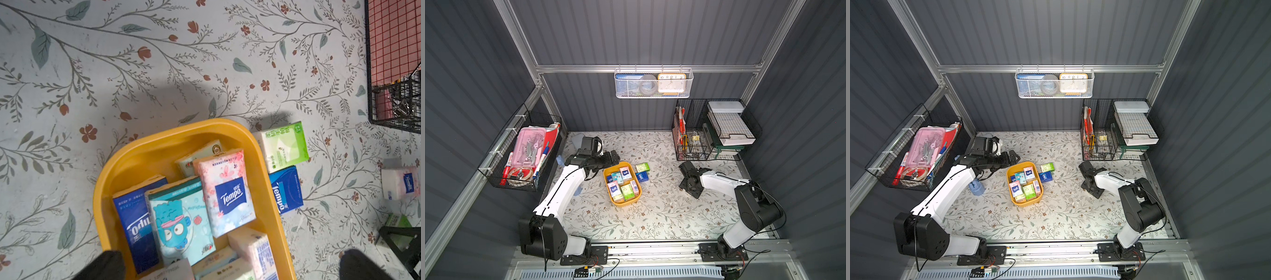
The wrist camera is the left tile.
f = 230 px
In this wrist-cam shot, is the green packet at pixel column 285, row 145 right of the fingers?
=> Yes
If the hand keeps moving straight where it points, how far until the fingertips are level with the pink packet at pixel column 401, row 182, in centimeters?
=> Estimated 26.2 centimeters.
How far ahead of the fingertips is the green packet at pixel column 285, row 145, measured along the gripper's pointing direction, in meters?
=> Close to 0.201 meters.
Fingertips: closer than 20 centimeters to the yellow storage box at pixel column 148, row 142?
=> Yes
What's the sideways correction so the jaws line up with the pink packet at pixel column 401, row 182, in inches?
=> 12.1 inches to the right, more or less.
